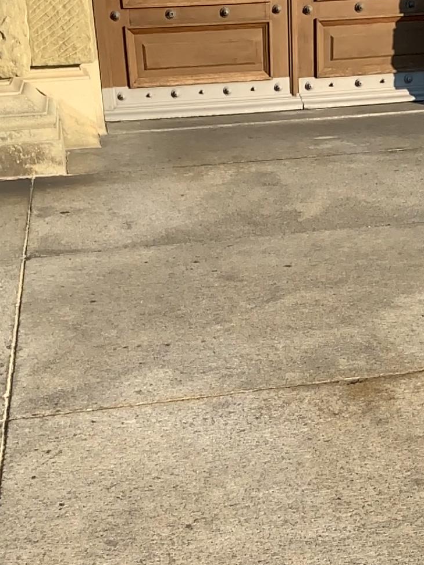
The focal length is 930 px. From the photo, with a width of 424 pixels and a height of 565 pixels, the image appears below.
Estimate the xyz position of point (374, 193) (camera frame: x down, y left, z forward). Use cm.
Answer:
(-41, -75, 429)

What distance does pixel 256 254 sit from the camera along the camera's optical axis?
11.8 ft

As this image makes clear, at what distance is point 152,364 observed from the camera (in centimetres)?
274

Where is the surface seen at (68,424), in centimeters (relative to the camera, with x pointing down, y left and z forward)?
(37, 37, 241)

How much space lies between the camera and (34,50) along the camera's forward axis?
16.5 ft

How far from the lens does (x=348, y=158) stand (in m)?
4.90

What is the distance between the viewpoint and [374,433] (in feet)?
7.48

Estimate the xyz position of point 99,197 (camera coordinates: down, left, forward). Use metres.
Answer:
(-0.39, 0.53, 4.45)

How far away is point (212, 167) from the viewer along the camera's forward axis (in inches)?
192

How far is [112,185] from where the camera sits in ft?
15.2

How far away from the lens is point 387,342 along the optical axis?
2785 millimetres

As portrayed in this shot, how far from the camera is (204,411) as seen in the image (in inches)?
95.9
